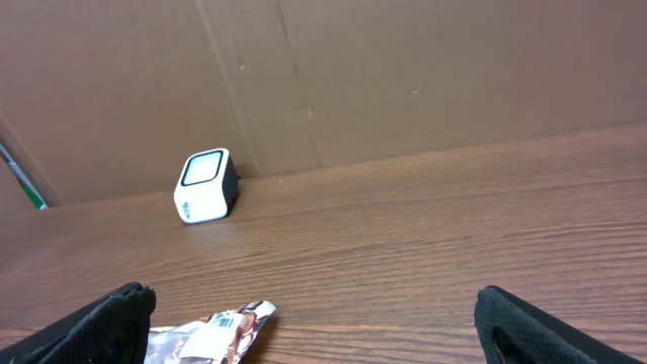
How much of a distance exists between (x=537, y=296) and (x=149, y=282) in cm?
45.9

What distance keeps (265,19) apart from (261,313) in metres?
0.47

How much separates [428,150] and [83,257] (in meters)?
0.64

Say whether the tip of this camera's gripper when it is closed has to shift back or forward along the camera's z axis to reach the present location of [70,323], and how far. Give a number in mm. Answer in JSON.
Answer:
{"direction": "back", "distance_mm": 26}

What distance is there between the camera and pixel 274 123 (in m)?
0.64

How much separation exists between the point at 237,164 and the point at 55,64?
44.0 cm

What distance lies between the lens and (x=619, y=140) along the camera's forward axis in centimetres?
47.7

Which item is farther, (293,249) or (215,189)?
(215,189)

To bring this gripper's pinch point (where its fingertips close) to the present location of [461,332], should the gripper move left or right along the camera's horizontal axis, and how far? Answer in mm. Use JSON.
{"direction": "right", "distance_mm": 118}

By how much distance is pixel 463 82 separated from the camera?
0.54m

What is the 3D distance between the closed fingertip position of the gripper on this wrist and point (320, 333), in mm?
238

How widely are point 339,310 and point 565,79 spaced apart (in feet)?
1.62

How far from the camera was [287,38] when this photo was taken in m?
0.56

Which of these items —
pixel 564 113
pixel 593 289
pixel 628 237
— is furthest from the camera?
pixel 564 113

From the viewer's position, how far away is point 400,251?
38.1 centimetres

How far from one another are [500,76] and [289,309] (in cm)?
47.5

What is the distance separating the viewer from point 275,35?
1.843 feet

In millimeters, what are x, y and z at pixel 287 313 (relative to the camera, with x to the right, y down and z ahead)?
(-34, 138, 339)

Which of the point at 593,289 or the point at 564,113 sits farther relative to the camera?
the point at 564,113

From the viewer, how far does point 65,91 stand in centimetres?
72.1

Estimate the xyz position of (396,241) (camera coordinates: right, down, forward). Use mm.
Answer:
(93, 74, 400)

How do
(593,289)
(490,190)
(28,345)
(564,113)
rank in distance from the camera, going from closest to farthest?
(28,345) → (593,289) → (490,190) → (564,113)

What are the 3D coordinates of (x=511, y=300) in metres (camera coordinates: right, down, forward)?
(0.047, 0.030, 0.080)

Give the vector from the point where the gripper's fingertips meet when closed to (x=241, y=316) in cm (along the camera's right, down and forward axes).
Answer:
(-7.5, 9.4, 21.3)

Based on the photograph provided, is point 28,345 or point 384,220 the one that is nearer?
point 28,345

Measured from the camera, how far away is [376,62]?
0.55 metres

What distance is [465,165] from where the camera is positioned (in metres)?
0.53
